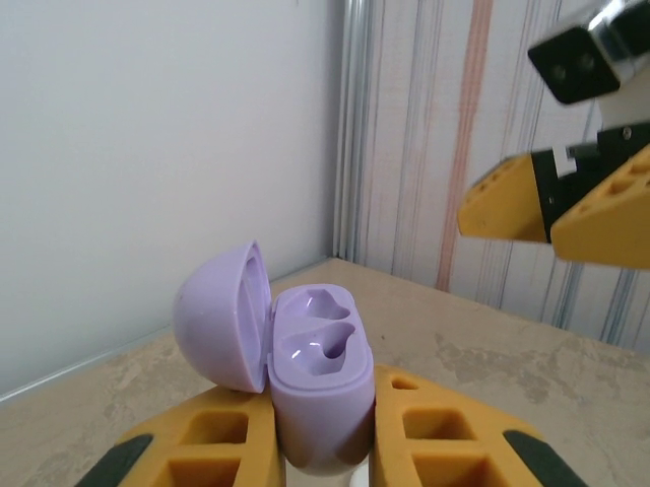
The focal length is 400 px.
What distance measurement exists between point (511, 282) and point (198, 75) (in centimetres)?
66.7

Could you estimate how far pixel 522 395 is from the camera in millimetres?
489

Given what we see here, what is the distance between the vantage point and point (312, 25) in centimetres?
80.4

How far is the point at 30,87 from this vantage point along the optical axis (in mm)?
475

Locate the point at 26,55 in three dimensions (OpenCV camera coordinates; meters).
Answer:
(-0.348, -0.220, 0.464)

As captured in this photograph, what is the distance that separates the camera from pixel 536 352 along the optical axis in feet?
1.90

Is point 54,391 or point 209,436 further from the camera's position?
point 54,391

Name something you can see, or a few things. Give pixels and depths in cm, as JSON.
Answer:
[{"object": "purple charging case", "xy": [315, 387], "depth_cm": 6.7}, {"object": "lid", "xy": [218, 315], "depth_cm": 6.8}]

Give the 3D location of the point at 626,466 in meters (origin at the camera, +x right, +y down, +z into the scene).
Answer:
(0.307, 0.227, 0.396)

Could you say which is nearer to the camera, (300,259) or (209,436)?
(209,436)

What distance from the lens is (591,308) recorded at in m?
0.67

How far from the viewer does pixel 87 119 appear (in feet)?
1.74

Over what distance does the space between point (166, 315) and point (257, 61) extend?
489 mm

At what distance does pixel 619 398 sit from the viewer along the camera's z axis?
1.611ft

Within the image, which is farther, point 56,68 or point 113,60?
point 113,60

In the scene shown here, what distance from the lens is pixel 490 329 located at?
63.8 centimetres

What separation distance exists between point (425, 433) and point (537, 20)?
759 mm

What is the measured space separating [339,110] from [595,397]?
699mm
